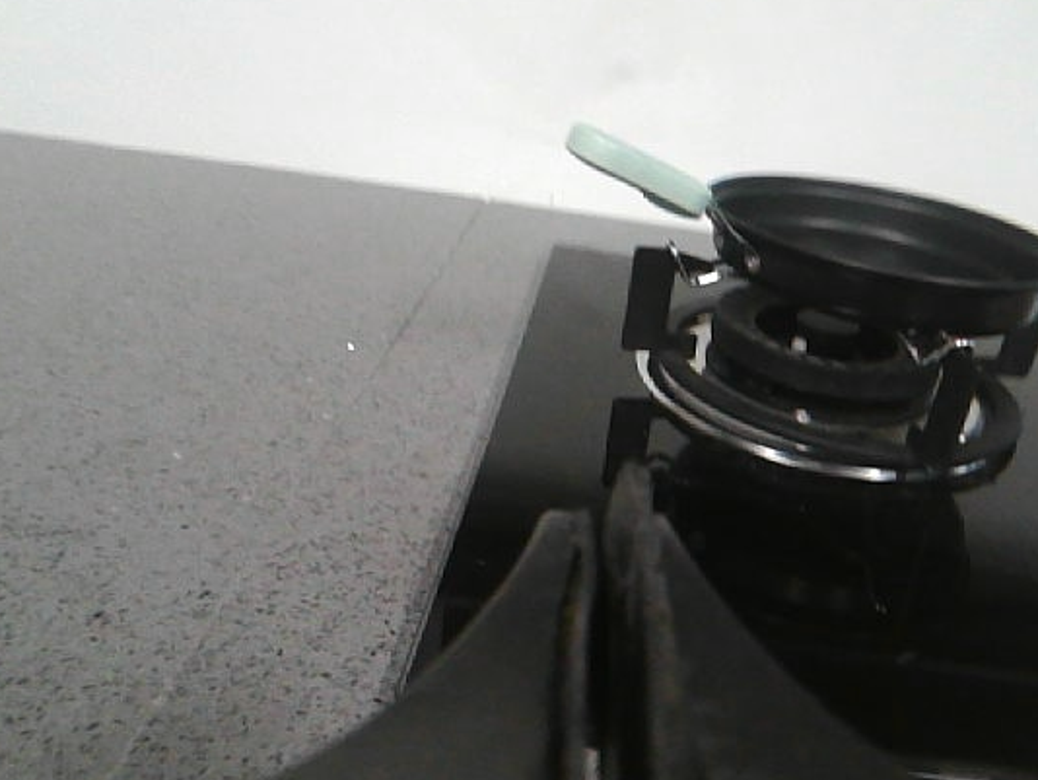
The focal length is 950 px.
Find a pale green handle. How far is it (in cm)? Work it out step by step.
Pixel: (671, 187)
Edge pixels: (568, 135), (706, 206)
Size in pixels = √((706 - 568)² + (206 - 135)²) = 155 px
Physical size ≈ 6.3 cm
Depth = focal length · physical size / size in pixels = 950 · 6.3 / 155 = 38.6 cm
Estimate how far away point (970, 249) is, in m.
0.473
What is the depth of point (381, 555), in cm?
31.6
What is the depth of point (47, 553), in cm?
29.7
